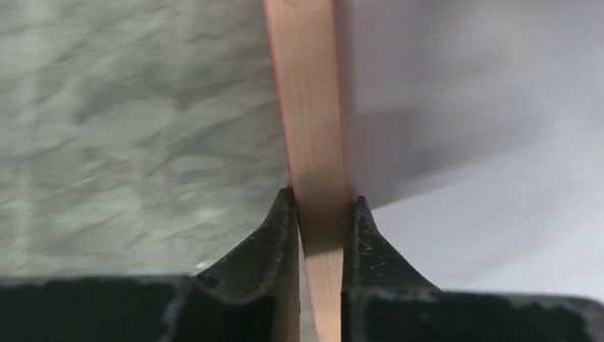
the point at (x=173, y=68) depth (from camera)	12.5 cm
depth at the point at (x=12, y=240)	14.7 cm
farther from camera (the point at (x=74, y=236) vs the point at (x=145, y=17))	the point at (x=74, y=236)
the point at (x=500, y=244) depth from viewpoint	18.0 cm
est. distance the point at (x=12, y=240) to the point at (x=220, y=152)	7.0 cm
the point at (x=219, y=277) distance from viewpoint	8.1 cm
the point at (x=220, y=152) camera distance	14.2 cm
